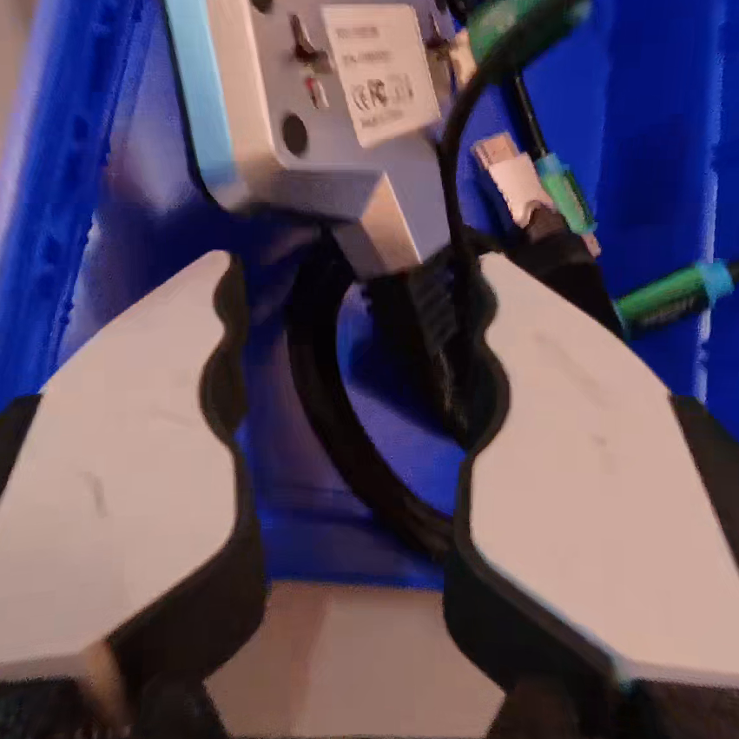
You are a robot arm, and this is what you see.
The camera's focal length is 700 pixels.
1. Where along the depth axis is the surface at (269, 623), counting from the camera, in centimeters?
Its depth is about 21.6 centimeters.
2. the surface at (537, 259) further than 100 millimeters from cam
Yes
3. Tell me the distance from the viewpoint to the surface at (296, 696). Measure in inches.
Around 8.6 inches.
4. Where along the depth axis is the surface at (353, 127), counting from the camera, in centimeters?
Around 12.7 centimeters.
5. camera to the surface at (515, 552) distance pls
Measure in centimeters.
About 7.3 centimeters from the camera.
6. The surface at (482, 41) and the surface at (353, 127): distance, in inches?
Close to 2.0 inches.
